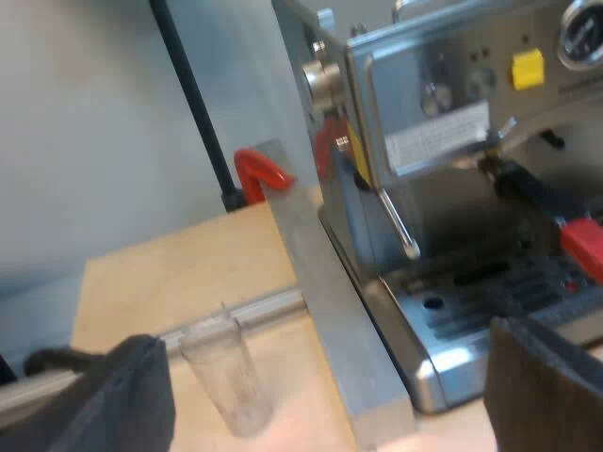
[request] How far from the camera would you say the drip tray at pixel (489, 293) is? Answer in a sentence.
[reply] Seen from the camera, the drip tray at pixel (489, 293) lies at a depth of 50.9 centimeters.
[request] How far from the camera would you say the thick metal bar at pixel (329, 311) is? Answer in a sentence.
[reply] Seen from the camera, the thick metal bar at pixel (329, 311) lies at a depth of 55.0 centimeters.
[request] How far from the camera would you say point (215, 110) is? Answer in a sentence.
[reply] Seen from the camera, point (215, 110) lies at a depth of 119.2 centimeters.
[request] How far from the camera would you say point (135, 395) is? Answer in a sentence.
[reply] Seen from the camera, point (135, 395) lies at a depth of 9.9 centimeters.
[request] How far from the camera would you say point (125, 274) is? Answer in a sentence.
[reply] Seen from the camera, point (125, 274) lies at a depth of 76.6 centimeters.
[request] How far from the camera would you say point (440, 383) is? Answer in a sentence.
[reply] Seen from the camera, point (440, 383) lies at a depth of 46.6 centimeters.
